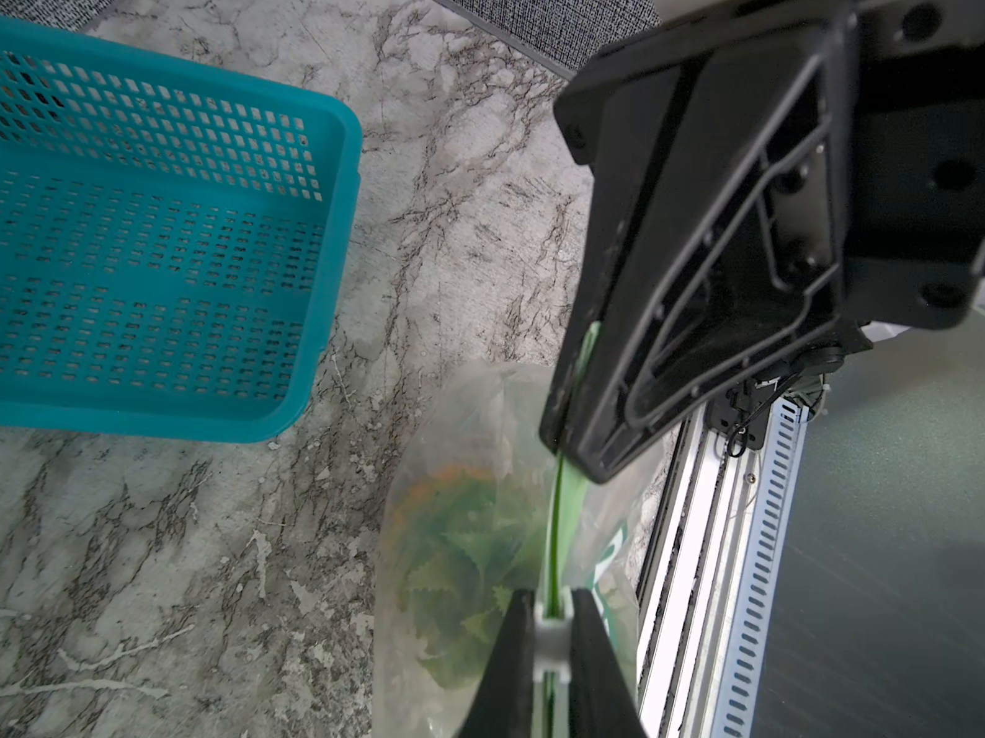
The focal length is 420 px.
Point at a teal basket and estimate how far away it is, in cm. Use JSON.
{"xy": [148, 184], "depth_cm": 37.0}
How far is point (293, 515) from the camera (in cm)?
33.4
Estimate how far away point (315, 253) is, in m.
0.39
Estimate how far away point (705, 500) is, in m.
0.43
